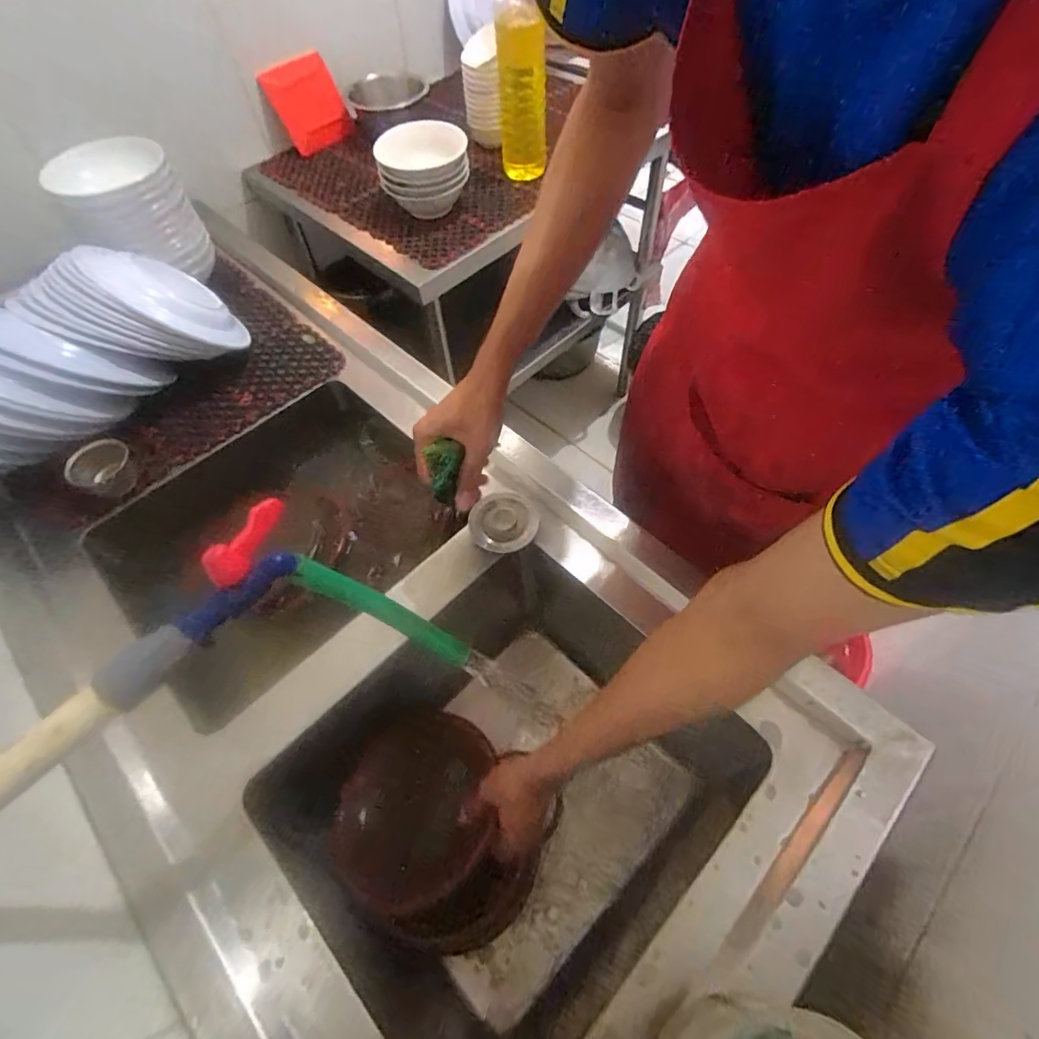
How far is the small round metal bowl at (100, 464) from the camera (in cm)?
69.8
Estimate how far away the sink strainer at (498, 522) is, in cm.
64.3
